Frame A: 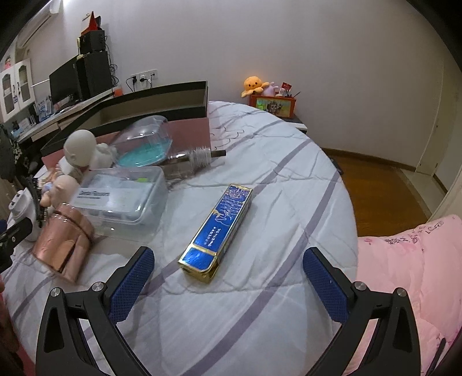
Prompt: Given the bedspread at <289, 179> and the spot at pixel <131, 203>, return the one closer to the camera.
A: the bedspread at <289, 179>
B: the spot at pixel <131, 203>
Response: B: the spot at pixel <131, 203>

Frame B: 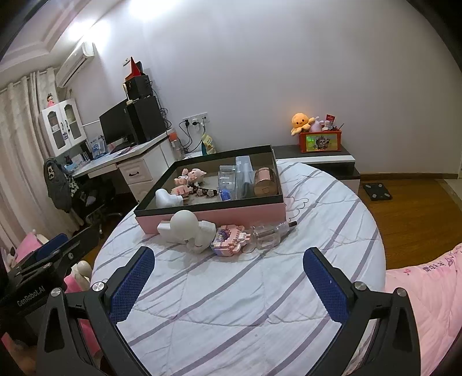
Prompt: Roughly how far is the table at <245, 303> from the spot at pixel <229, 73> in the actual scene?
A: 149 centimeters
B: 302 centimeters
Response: A: 149 centimeters

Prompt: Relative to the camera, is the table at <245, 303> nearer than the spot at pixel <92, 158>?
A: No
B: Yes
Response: B: Yes

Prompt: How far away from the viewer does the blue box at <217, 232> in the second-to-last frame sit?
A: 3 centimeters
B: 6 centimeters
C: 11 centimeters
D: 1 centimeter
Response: C: 11 centimeters

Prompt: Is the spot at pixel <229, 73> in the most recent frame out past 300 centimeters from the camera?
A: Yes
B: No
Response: B: No

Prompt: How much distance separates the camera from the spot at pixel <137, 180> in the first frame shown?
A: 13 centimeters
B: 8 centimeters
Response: A: 13 centimeters

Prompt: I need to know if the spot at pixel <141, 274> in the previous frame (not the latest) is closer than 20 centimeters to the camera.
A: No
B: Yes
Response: B: Yes

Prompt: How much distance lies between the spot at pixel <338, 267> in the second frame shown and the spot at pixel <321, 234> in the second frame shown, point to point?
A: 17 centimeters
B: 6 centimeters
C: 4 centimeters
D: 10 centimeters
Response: B: 6 centimeters

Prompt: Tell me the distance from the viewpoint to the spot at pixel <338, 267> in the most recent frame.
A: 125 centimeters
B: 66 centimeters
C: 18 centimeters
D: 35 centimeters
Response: C: 18 centimeters

